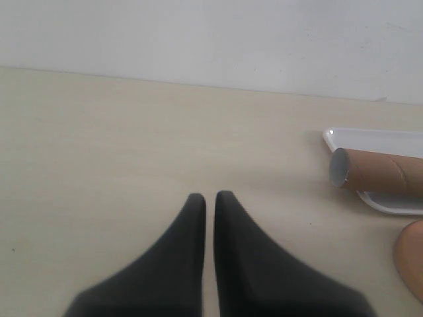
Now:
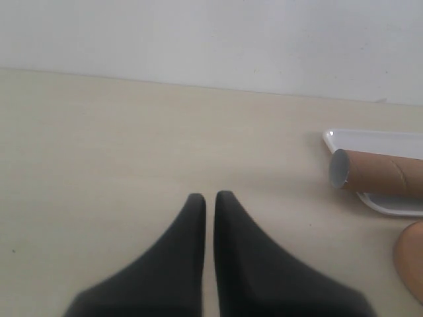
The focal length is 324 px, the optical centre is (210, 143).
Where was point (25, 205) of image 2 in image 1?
[25, 204]
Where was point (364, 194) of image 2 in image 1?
[364, 193]
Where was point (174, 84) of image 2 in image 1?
[174, 84]
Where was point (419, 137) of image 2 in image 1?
[419, 135]
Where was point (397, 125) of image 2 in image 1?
[398, 124]
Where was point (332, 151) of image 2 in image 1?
[332, 150]
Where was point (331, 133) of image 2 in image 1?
[331, 131]
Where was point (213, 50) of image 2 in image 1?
[213, 49]
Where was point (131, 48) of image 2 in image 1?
[131, 48]
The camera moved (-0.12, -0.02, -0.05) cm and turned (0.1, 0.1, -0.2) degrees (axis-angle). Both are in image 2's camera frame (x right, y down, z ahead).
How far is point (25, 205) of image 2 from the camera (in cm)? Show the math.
Match in image 1: (25, 204)
Lens distortion: small
Corrected for the turn = (25, 204) rotated by (-0.1, -0.1, 0.2) degrees = (24, 204)
Shift in x = 24 − 25 = -1 px, too small to triangulate
Depth ≈ 36.3 cm
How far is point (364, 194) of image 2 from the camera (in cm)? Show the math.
Match in image 1: (364, 193)
Lens distortion: small
Corrected for the turn = (364, 193) rotated by (-0.1, -0.1, 0.2) degrees = (363, 194)
Shift in x = 363 − 364 = -1 px, too small to triangulate
Depth ≈ 40.7 cm
